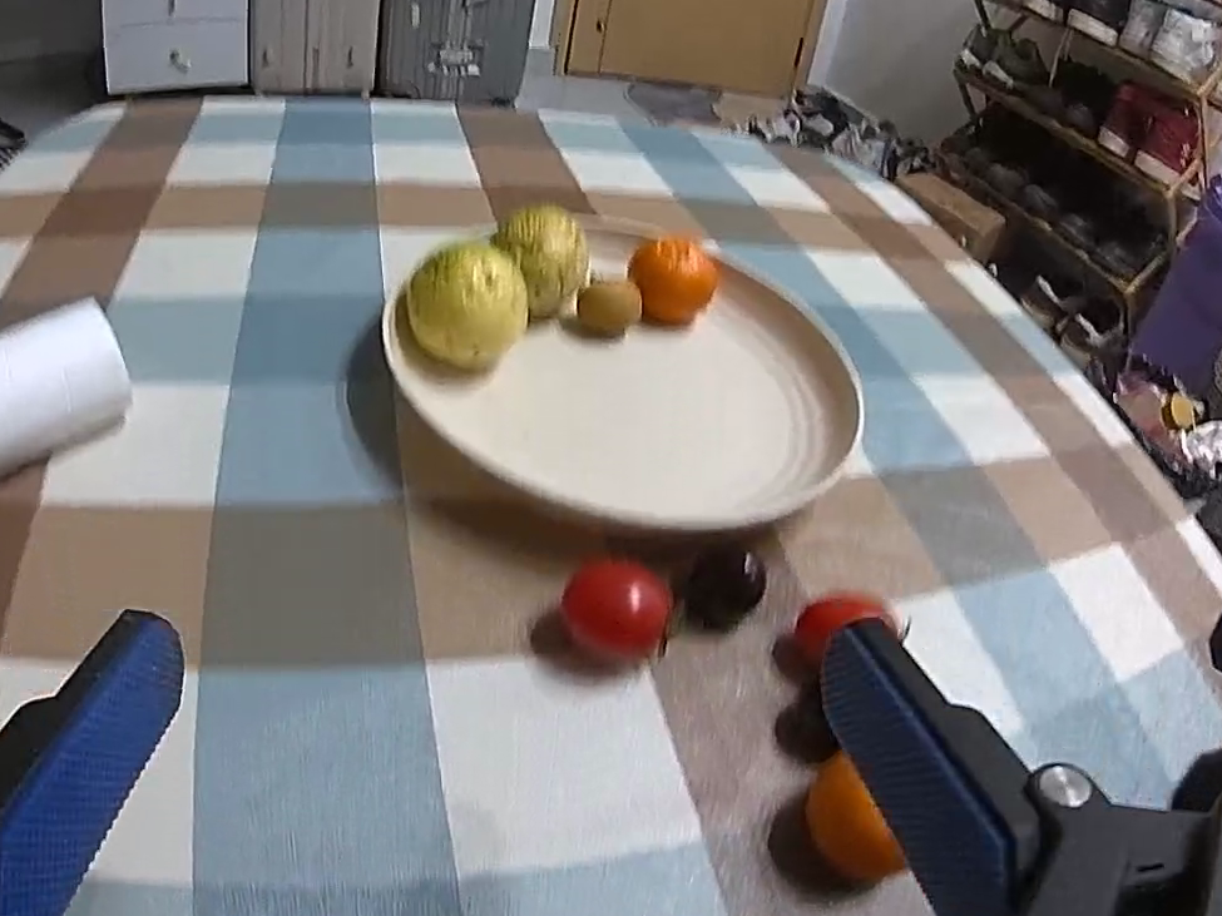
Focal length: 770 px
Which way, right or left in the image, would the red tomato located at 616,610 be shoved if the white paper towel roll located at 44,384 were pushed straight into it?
right
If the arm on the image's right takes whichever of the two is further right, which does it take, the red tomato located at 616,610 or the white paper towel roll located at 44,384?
the red tomato
